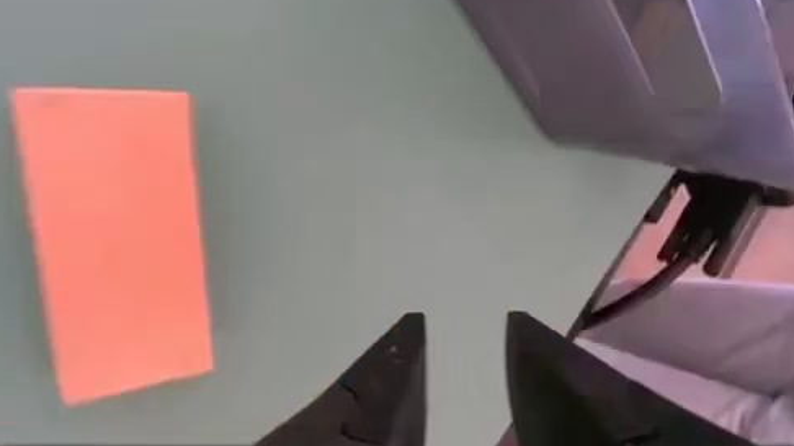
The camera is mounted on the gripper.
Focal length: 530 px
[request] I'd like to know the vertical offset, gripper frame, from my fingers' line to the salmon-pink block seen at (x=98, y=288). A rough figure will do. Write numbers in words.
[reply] Up fourteen millimetres.
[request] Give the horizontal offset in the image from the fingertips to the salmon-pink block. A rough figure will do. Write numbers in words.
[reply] Left seventy millimetres.
